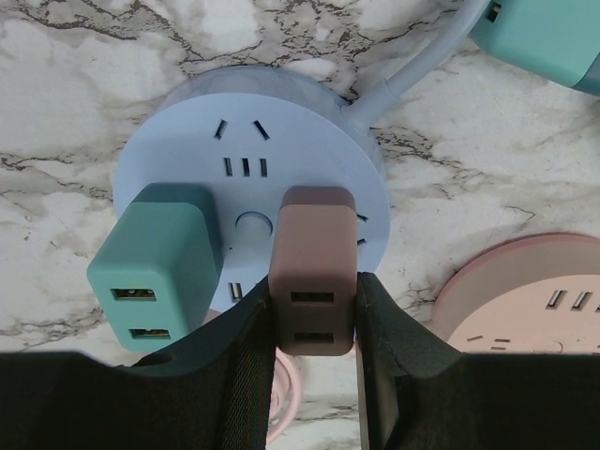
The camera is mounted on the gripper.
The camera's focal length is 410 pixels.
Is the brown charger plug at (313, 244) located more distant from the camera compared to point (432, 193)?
Nope.
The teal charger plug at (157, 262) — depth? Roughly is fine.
Around 120 millimetres.
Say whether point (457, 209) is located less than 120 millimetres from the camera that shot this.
Nope.
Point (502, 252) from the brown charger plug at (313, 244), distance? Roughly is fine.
Around 113 millimetres.
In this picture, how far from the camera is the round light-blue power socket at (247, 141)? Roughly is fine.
Around 140 millimetres.
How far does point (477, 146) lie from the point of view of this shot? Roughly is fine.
Around 164 millimetres.
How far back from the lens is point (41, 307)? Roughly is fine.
Around 250 millimetres.
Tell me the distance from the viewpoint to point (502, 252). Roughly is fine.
Around 187 millimetres.
